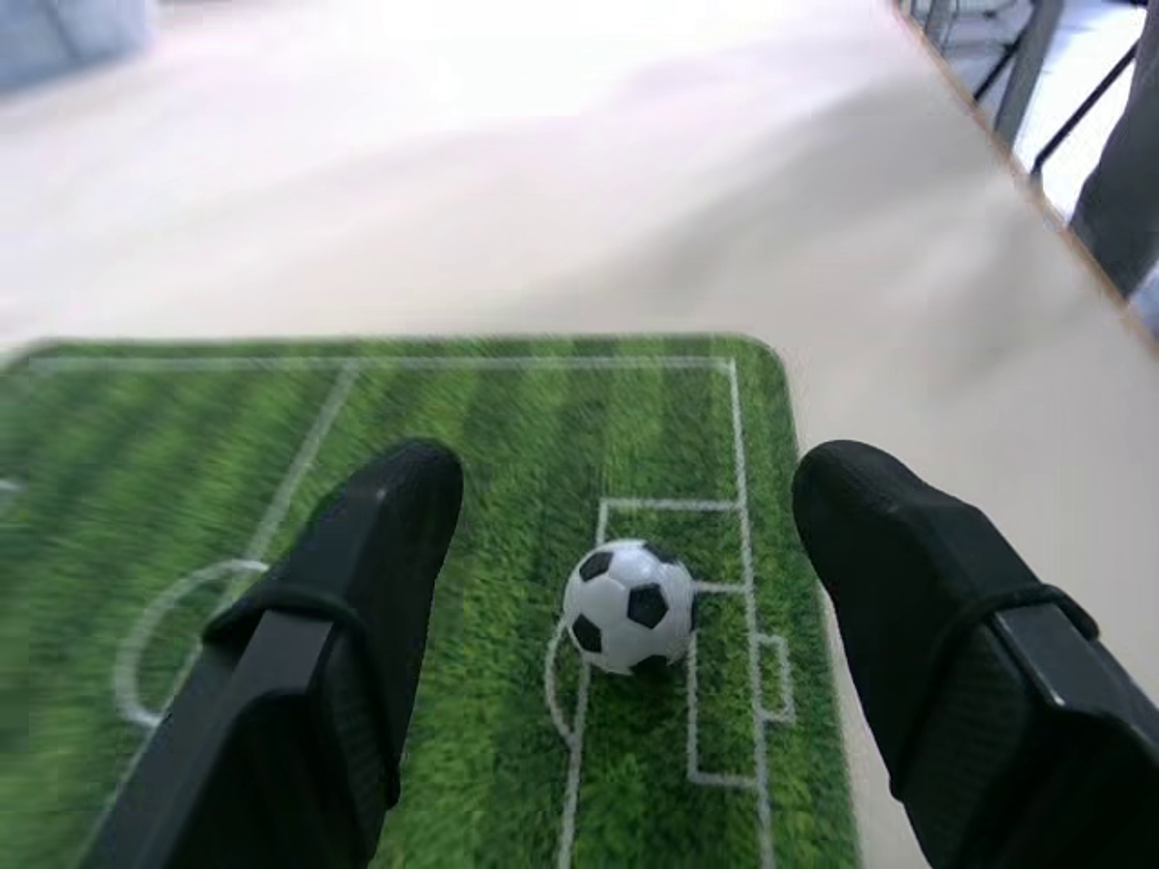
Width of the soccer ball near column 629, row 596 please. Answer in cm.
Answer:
Close to 2.3 centimeters.
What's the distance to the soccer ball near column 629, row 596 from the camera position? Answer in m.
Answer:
0.122 meters from the camera.
